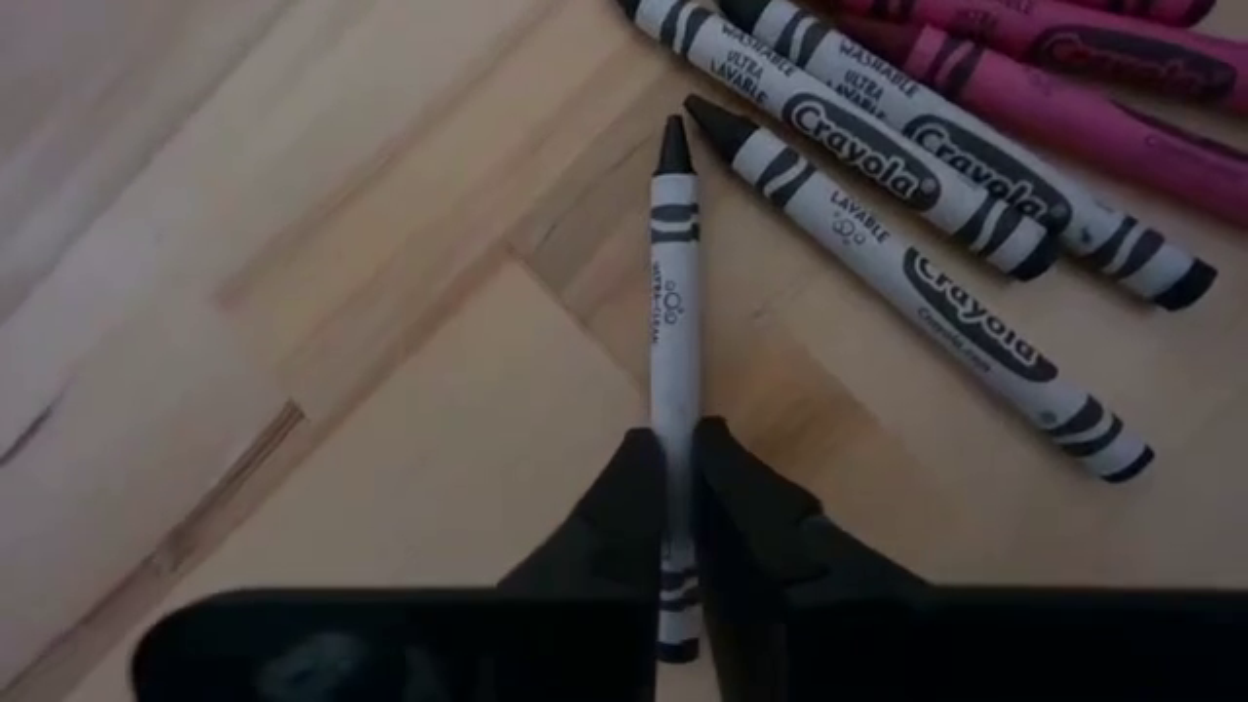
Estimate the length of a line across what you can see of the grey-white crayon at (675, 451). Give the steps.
Actual span ~ 8.3 cm
Edge pixels: (675, 116), (675, 662)
Span in pixels = 662 - 116 = 546 px
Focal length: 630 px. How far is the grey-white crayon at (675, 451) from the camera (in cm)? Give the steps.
Distance = focal length * actual span / span in pixels = 630 * 8.3 / 546 = 9.6 cm
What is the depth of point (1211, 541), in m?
0.086
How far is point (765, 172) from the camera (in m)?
0.092
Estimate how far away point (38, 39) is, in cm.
11.6
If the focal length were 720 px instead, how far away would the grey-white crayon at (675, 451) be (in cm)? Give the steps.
Distance = focal length * actual span / span in pixels = 720 * 8.3 / 546 = 10.9 cm
